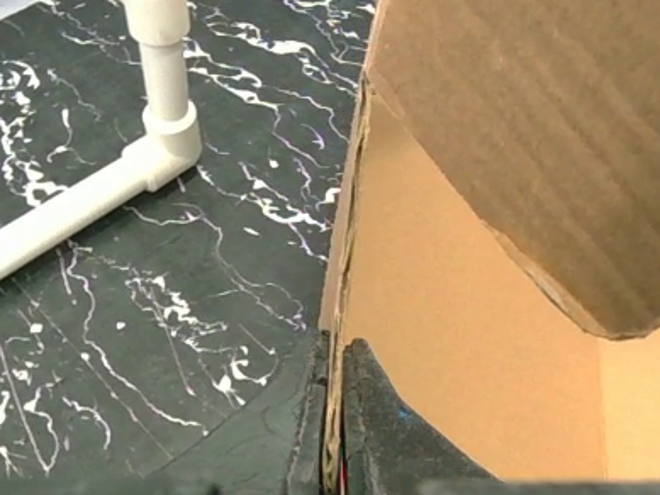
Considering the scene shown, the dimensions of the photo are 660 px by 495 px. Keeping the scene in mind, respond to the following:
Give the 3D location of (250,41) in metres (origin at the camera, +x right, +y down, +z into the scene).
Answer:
(-0.063, -0.163, 0.587)

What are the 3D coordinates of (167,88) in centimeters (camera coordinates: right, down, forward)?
(-9.7, -9.4, 44.1)

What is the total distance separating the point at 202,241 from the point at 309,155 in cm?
10.3

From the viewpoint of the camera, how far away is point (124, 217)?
483mm

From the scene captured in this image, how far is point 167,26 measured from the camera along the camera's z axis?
1.313 feet

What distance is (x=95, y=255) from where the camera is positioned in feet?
1.53

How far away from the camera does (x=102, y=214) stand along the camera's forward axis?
47.0 centimetres

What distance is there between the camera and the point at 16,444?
15.52 inches

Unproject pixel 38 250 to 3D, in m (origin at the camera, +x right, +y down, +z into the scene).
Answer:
(-0.177, 0.002, 0.447)

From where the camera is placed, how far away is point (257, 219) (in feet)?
1.60

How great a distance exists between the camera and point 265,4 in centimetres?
61.4

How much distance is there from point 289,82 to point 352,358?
0.47 metres

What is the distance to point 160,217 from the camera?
484mm

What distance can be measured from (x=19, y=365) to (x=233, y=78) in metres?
0.26

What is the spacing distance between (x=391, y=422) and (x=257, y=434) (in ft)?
0.06

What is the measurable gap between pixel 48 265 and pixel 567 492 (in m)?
0.47

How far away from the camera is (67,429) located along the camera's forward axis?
40.1cm
